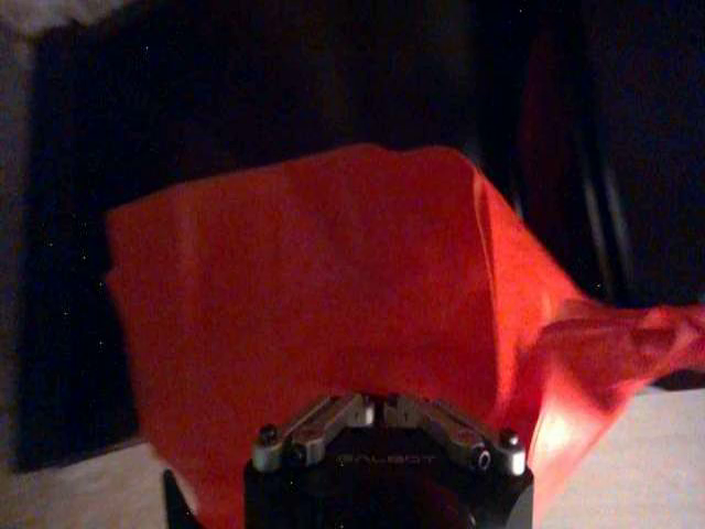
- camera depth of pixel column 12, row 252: 423mm
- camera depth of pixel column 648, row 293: 276mm
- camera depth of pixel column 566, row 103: 308mm
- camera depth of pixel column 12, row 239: 425mm
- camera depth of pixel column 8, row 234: 427mm
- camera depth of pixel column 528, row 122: 328mm
